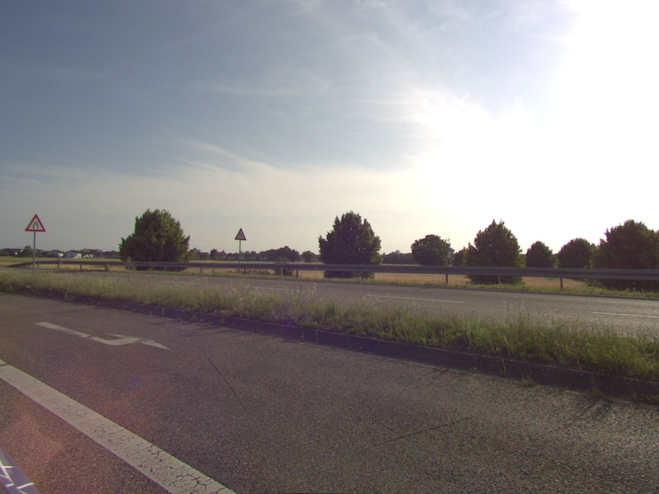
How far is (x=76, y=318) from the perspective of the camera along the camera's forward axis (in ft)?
30.0

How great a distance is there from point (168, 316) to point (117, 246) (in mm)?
30154

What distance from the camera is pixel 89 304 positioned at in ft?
37.9

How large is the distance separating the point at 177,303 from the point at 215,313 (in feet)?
5.87

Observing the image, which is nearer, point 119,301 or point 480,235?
point 119,301

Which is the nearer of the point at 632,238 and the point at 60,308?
the point at 60,308

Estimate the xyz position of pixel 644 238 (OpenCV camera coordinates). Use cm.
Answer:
(2684, -68, 3587)

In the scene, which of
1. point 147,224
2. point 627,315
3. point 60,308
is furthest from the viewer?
point 147,224

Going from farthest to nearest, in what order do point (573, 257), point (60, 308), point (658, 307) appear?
1. point (573, 257)
2. point (60, 308)
3. point (658, 307)

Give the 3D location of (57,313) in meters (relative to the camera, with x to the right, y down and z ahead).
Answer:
(-6.81, 1.62, 10.11)

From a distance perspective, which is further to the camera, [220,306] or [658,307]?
[658,307]

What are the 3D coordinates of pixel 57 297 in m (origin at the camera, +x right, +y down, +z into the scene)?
(-8.94, 1.59, 13.26)

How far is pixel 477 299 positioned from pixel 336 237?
19380 mm

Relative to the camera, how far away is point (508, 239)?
107ft

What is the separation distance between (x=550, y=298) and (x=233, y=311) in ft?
29.6

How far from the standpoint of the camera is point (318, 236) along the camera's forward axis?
31.5m

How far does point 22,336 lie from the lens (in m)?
7.24

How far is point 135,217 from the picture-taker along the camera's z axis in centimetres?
3639

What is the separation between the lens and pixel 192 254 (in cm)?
3799

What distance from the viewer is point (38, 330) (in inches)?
306

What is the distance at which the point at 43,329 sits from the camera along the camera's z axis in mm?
7979

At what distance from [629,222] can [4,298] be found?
45.4 m

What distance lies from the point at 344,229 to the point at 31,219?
1966 centimetres
